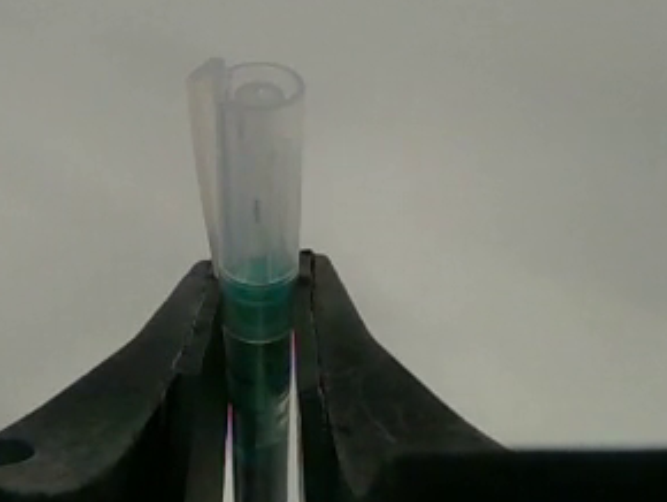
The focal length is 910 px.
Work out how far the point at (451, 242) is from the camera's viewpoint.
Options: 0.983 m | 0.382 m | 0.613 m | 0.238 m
0.382 m
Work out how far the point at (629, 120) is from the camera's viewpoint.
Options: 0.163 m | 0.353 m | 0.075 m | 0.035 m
0.353 m
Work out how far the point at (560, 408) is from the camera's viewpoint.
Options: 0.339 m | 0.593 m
0.339 m
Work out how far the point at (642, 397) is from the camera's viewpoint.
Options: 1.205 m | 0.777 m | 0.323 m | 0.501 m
0.323 m
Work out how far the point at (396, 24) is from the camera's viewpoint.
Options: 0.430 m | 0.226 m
0.430 m
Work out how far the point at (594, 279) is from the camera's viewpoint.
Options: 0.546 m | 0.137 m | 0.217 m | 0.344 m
0.344 m
